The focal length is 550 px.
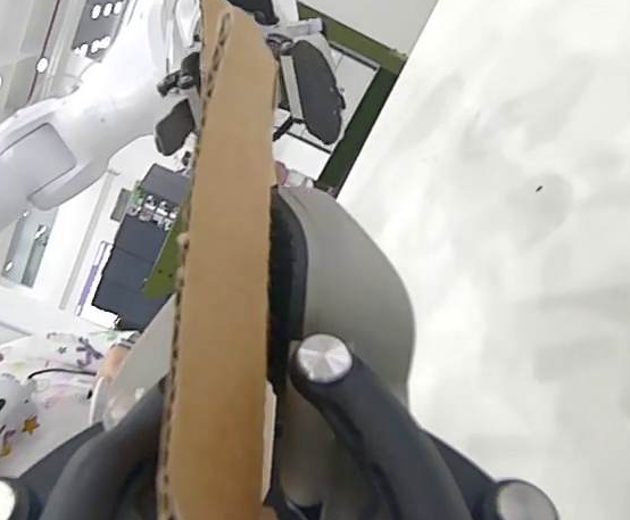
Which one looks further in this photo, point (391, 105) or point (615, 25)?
point (391, 105)

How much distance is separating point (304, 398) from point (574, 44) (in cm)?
35.3

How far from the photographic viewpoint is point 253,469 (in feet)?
0.246

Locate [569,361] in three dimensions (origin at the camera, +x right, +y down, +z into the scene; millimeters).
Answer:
(124, 49, 270)

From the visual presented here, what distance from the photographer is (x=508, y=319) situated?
0.325 meters

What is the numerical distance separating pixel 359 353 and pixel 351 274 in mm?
14

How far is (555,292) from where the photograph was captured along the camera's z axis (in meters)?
0.295

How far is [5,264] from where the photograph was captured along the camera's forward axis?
5.729 metres

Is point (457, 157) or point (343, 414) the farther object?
point (457, 157)

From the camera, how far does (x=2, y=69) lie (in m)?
6.117

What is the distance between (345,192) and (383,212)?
0.484 feet

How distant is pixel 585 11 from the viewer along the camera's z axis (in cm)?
34.9

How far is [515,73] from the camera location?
40.5cm

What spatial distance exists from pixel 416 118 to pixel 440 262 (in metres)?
0.200

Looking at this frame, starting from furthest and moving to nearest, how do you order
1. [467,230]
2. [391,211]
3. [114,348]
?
[114,348]
[391,211]
[467,230]

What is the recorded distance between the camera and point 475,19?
50.2 centimetres

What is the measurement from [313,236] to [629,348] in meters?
0.199

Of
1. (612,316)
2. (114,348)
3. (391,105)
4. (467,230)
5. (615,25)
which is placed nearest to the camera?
(612,316)

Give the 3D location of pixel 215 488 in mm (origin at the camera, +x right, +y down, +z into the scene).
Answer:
(-13, 29, 69)

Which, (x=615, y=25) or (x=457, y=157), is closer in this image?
(x=615, y=25)

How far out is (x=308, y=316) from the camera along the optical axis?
0.316 ft

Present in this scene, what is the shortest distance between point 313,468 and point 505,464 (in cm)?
23.3

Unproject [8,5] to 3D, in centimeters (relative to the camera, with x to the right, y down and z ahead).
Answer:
(-352.6, -293.0, 575.1)
